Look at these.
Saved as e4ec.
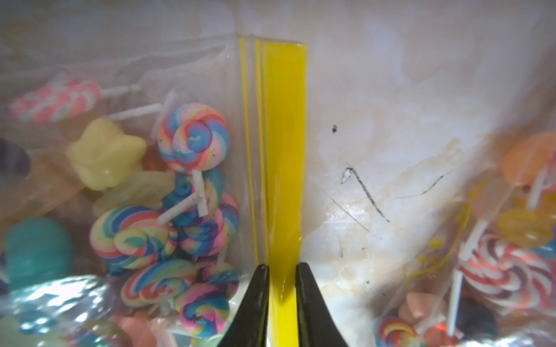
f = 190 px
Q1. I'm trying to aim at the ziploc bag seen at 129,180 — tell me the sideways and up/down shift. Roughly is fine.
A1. Left: 6 cm and up: 5 cm.

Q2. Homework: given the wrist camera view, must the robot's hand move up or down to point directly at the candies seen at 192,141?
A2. Up.

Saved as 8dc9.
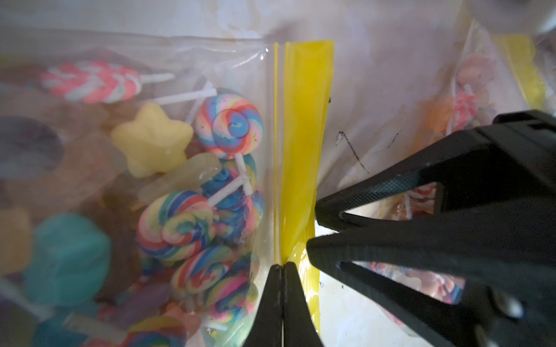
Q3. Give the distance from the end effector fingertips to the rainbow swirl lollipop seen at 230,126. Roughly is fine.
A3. Approx. 7 cm.

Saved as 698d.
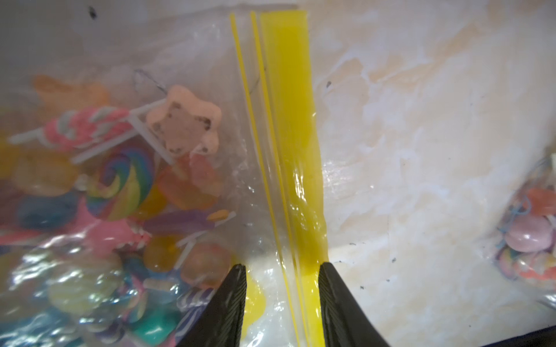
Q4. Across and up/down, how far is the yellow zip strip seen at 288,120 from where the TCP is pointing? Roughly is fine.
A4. Right: 0 cm and up: 7 cm.

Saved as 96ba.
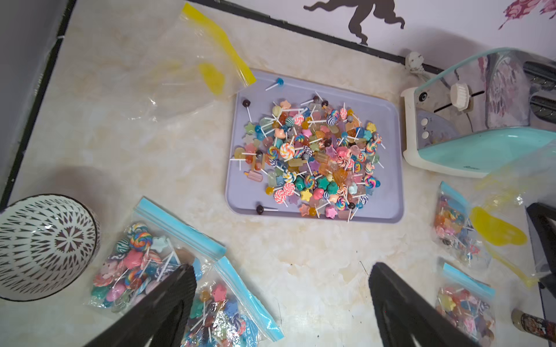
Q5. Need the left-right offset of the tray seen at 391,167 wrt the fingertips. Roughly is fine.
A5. Right: 25 cm.

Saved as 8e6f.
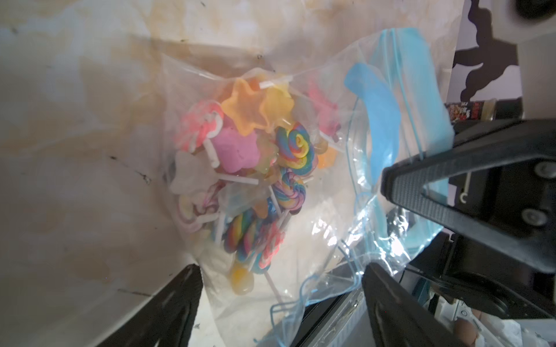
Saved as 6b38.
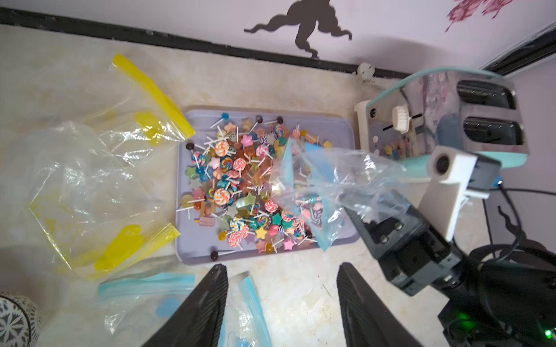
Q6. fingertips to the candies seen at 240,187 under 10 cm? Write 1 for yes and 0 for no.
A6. 0

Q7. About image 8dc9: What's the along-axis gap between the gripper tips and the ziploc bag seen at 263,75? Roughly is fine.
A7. Approx. 4 cm.

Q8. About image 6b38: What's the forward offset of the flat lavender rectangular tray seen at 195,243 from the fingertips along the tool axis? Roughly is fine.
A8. Approx. 19 cm.

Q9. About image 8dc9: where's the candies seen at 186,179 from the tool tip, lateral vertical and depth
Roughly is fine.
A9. Left: 4 cm, up: 5 cm and forward: 0 cm.

